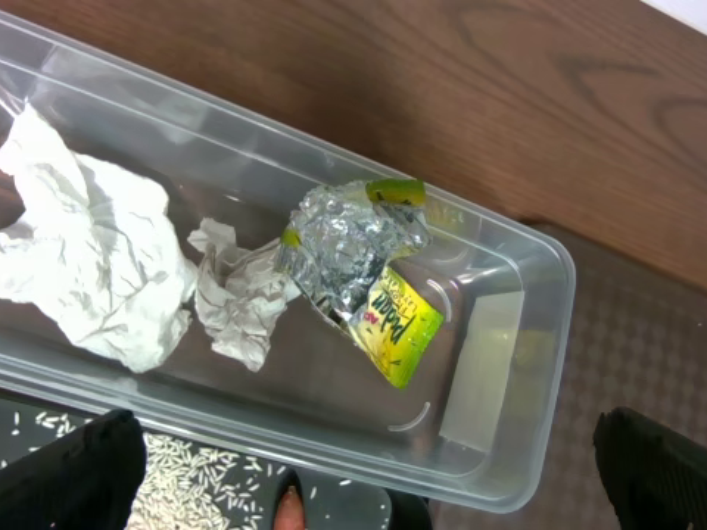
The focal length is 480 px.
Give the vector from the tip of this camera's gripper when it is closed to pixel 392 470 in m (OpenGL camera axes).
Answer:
(0.015, -0.056, -0.112)

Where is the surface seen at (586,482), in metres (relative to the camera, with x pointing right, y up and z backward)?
(0.162, -0.151, -0.325)

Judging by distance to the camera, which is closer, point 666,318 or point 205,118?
point 205,118

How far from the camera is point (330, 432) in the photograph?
0.289 m

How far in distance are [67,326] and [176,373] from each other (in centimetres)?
6.0

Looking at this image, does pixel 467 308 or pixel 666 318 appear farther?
pixel 666 318

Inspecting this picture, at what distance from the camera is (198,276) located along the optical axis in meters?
0.242

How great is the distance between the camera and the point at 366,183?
22.0 centimetres

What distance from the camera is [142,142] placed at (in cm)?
25.7

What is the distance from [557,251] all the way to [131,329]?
0.222m

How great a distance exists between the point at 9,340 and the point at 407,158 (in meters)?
0.260

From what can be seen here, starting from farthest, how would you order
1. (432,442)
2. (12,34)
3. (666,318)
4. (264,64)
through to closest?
(666,318) > (264,64) > (432,442) > (12,34)

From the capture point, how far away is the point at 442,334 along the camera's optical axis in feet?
1.037

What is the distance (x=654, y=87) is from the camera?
0.412 m

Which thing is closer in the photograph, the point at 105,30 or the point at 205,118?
the point at 205,118

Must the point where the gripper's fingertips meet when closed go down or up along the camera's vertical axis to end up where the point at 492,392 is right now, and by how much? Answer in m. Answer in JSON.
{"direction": "down", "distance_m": 0.035}

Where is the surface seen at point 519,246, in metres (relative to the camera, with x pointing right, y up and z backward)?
(0.086, 0.010, -0.246)

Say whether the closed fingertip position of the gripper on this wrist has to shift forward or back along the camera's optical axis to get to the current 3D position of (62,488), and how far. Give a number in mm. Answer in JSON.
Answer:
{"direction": "back", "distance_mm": 20}

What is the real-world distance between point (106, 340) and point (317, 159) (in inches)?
5.76

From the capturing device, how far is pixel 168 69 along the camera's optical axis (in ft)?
1.009

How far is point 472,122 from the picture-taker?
356 millimetres

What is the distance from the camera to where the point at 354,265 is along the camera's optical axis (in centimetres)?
24.0

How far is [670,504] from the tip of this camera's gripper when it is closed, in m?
0.053

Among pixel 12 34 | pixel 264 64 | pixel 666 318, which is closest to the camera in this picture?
pixel 12 34

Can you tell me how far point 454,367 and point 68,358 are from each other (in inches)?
8.90

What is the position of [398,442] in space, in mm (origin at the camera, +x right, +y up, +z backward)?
(28, -111, -298)

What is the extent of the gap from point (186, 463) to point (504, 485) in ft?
0.552
